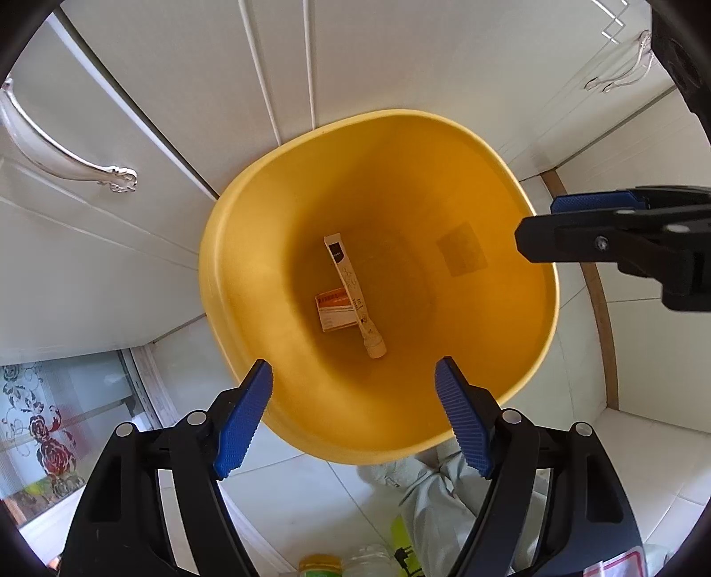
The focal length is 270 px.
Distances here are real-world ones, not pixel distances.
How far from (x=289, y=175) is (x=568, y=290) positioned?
35.44 inches

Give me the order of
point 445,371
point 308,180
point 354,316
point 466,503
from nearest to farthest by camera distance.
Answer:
point 445,371, point 308,180, point 354,316, point 466,503

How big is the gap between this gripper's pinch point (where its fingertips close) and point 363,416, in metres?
0.089

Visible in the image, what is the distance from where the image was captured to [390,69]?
11.8cm

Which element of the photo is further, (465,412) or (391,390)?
(391,390)

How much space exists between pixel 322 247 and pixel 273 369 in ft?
0.684

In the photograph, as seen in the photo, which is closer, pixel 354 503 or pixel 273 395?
pixel 273 395

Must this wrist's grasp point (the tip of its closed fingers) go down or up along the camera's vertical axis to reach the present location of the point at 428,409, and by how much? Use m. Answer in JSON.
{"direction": "down", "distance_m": 0.051}

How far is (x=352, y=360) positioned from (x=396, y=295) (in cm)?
10.0

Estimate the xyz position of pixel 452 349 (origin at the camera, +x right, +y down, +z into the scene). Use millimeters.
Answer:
(99, 58, 256)

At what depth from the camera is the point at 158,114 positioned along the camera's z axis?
3.14 inches

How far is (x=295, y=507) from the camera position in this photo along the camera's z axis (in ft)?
1.912

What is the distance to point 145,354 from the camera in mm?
556

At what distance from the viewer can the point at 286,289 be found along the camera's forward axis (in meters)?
0.287

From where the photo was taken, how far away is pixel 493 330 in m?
0.211

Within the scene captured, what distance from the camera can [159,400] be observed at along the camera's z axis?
53.8 cm

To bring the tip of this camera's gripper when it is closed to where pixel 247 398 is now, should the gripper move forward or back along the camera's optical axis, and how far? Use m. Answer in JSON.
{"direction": "back", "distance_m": 0.044}

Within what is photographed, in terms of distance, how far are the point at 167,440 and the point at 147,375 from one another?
2.276 feet

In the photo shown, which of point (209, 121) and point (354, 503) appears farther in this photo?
point (354, 503)

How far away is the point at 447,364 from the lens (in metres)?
0.101

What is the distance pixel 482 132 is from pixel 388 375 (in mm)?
291

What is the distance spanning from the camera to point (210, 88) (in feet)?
0.277

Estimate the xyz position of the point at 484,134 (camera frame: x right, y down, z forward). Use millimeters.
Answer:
(148, -179, 248)

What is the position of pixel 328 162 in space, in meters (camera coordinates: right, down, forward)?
(-0.019, -0.097, 0.188)

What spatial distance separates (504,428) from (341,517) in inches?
32.00

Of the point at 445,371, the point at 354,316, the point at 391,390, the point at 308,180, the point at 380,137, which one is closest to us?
the point at 445,371

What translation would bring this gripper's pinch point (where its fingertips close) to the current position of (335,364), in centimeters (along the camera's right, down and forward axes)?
(-2.1, 4.9, 17.4)
